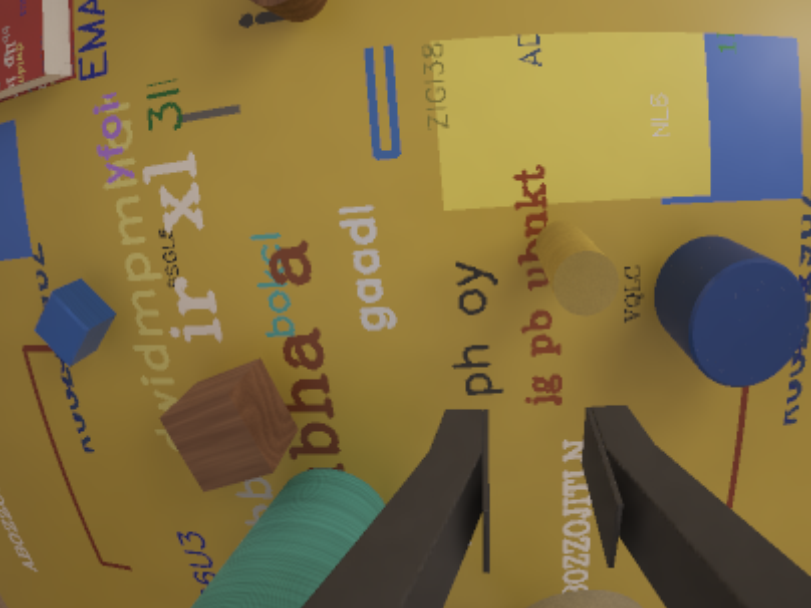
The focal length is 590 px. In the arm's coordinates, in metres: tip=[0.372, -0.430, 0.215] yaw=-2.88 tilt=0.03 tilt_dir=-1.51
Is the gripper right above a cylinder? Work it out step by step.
Cylinder: at (577, 269)
Where the gripper would land: (510, 290)
Error right in the image ~ 0.016 m
Error up in the image ~ 0.023 m
Image right, in the arm's axes = (cos(yaw), sin(yaw)) = (cos(-2.88), sin(-2.88)) = (-0.966, -0.259)
Image up, in the arm's axes = (-sin(yaw), cos(yaw)) = (0.259, -0.966)
Move = error right * image right + error up * image up = 0.016 * (-0.966, -0.259) + 0.023 * (0.259, -0.966) = (-0.009, -0.026) m
New position = tip + move = (0.372, -0.430) + (-0.009, -0.026) = (0.363, -0.456) m
Length of the move = sqrt((-0.009)**2 + (-0.026)**2) = 0.028 m
Lined up (within 0.02 m)? 0.028 >= 0.02, so no
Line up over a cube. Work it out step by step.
Cube: at (231, 426)
Where the gripper would land: (510, 290)
Error right in the image ~ -0.110 m
Error up in the image ~ -0.043 m
Image right, in the arm's axes = (cos(yaw), sin(yaw)) = (cos(-2.88), sin(-2.88)) = (-0.966, -0.259)
Image up, in the arm's axes = (-sin(yaw), cos(yaw)) = (0.259, -0.966)
Move = error right * image right + error up * image up = -0.110 * (-0.966, -0.259) + (-0.043) * (0.259, -0.966) = (0.095, 0.070) m
New position = tip + move = (0.372, -0.430) + (0.095, 0.070) = (0.467, -0.360) m
Length of the move = sqrt(0.095**2 + 0.070**2) = 0.118 m
Lined up to begin with (within 0.02 m)? 0.118 >= 0.02, so no
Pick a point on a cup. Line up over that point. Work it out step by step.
Cup: at (265, 588)
Where the gripper would land: (510, 290)
Error right in the image ~ -0.083 m
Error up in the image ~ -0.074 m
Image right, in the arm's axes = (cos(yaw), sin(yaw)) = (cos(-2.88), sin(-2.88)) = (-0.966, -0.259)
Image up, in the arm's axes = (-sin(yaw), cos(yaw)) = (0.259, -0.966)
Move = error right * image right + error up * image up = -0.083 * (-0.966, -0.259) + (-0.074) * (0.259, -0.966) = (0.061, 0.093) m
New position = tip + move = (0.372, -0.430) + (0.061, 0.093) = (0.433, -0.337) m
Length of the move = sqrt(0.061**2 + 0.093**2) = 0.111 m
Lined up to begin with (within 0.02 m)? 0.111 >= 0.02, so no
